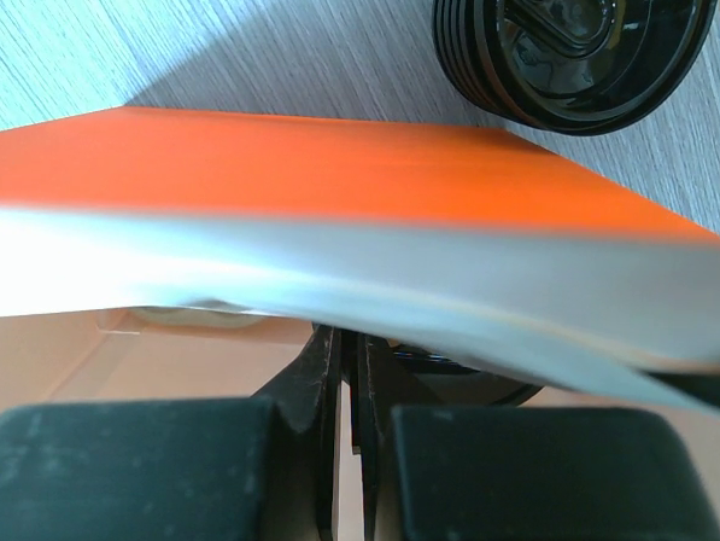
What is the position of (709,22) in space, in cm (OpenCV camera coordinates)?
(12.8, -9.1, 17.1)

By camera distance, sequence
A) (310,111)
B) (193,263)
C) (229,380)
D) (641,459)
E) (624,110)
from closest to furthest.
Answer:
(641,459) → (193,263) → (624,110) → (229,380) → (310,111)

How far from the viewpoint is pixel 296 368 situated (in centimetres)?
9.7

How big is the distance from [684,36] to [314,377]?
187 mm

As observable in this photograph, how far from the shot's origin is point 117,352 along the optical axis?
246 mm

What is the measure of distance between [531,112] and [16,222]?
16.6cm

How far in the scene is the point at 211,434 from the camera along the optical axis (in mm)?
33

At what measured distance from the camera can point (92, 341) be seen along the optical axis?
250 millimetres

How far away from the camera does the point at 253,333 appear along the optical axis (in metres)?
0.26

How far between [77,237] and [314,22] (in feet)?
0.64

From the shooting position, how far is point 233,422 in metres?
0.04

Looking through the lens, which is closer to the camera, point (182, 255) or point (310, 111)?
point (182, 255)

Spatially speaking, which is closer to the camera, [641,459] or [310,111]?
[641,459]

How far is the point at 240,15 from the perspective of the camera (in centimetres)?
23.7

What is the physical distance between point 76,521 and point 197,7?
26.2cm

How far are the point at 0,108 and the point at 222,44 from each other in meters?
0.13

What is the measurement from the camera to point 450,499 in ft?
0.10

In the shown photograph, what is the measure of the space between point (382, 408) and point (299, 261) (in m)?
0.03

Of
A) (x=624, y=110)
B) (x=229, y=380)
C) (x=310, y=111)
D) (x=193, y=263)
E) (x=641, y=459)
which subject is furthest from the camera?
(x=310, y=111)

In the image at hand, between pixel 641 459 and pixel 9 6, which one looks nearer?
pixel 641 459

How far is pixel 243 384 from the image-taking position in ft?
0.76

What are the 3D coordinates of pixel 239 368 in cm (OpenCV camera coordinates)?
(-6.2, 5.0, 24.2)

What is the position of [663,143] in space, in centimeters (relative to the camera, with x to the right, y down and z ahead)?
(16.7, -7.0, 25.6)
